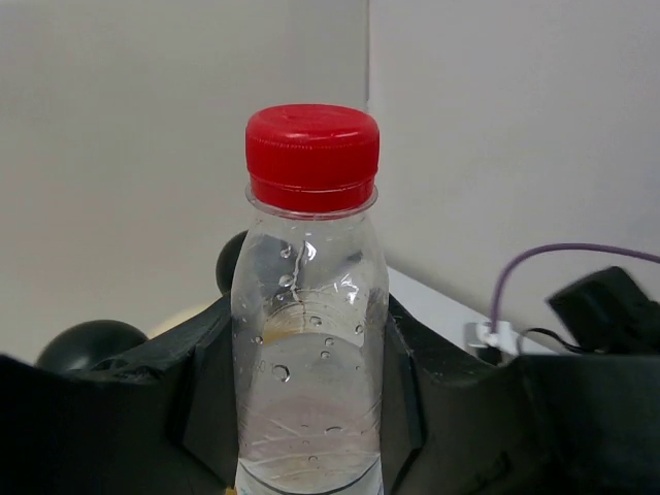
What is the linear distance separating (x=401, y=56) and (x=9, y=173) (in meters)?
0.592

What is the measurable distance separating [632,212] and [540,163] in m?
0.137

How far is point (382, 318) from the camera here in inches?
4.33

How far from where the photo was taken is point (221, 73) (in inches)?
21.80

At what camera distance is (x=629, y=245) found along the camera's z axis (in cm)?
56.4

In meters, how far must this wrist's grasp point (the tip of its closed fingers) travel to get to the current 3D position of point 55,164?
0.452

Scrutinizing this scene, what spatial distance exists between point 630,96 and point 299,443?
1.937 feet

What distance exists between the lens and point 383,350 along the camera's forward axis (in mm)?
116

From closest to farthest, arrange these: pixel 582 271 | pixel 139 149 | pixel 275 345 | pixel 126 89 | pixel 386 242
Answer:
pixel 275 345
pixel 126 89
pixel 139 149
pixel 582 271
pixel 386 242

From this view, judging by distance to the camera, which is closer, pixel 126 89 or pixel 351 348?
pixel 351 348

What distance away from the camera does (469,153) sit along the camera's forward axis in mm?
680

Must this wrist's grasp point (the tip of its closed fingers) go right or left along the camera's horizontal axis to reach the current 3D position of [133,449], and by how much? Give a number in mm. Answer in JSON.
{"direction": "left", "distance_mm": 24}

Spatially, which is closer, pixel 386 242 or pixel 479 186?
pixel 479 186

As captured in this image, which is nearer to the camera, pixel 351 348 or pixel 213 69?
pixel 351 348

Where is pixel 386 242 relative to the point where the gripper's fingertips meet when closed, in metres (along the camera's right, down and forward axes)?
(0.133, -0.036, 0.768)

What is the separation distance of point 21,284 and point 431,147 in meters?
0.648

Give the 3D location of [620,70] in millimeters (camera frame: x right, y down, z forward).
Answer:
(355, -221, 490)

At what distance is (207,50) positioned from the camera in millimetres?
527

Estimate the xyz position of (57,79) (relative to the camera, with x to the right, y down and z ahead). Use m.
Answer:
(-0.291, -0.183, 0.428)

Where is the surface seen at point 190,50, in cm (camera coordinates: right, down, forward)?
(-17.8, -25.6, 51.1)

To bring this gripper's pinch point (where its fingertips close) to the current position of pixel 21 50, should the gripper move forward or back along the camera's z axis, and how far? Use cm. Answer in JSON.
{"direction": "forward", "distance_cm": 24.9}

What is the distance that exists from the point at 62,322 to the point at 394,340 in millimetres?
584

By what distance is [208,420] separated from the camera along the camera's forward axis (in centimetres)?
9.2

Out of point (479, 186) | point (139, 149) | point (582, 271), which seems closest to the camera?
point (139, 149)

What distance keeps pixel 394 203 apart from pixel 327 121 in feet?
2.536

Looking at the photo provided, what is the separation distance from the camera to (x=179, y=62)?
1.666 ft

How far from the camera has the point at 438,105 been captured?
68.3 centimetres
